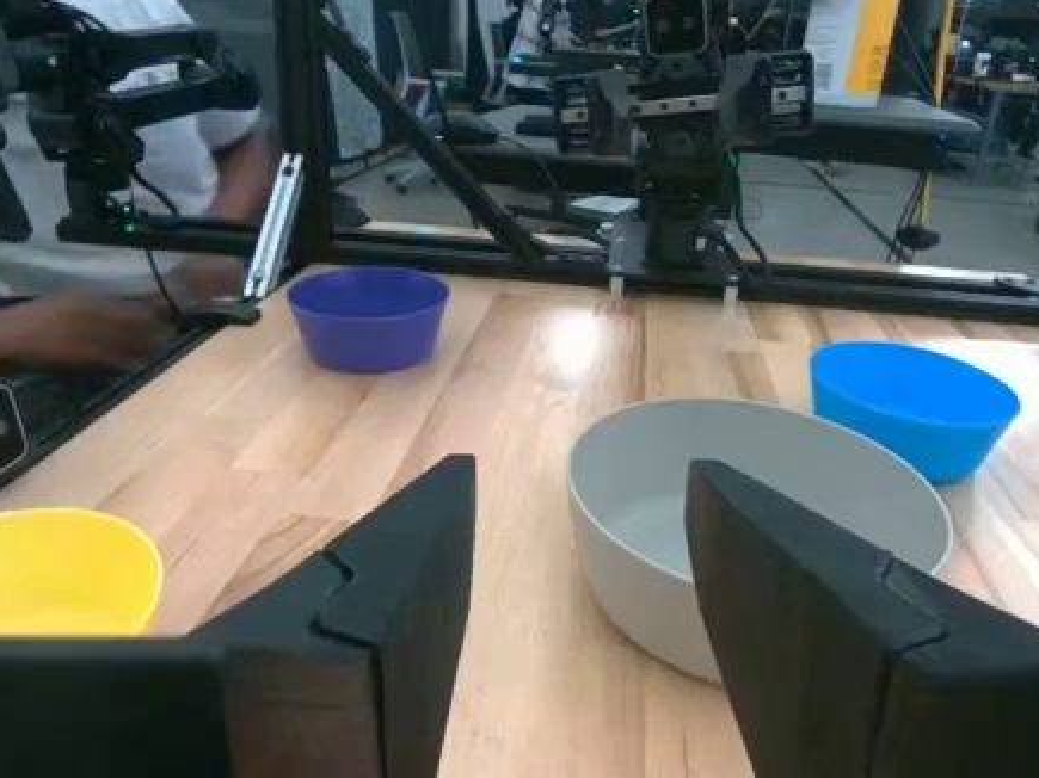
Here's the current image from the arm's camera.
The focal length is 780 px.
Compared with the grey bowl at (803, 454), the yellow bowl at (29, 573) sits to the left in the photo.
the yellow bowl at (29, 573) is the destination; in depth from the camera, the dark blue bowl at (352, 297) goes closer
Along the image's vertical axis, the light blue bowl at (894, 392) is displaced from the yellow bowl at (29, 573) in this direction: up.
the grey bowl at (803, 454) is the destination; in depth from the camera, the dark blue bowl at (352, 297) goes closer
